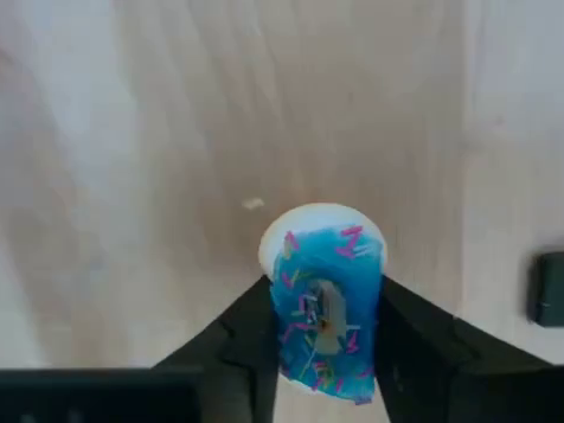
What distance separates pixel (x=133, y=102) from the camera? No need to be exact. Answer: 0.10 m.
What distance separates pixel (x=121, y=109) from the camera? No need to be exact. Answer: 0.10 m.
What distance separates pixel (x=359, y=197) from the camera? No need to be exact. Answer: 0.12 m.
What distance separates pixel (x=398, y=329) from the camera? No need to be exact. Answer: 0.08 m.
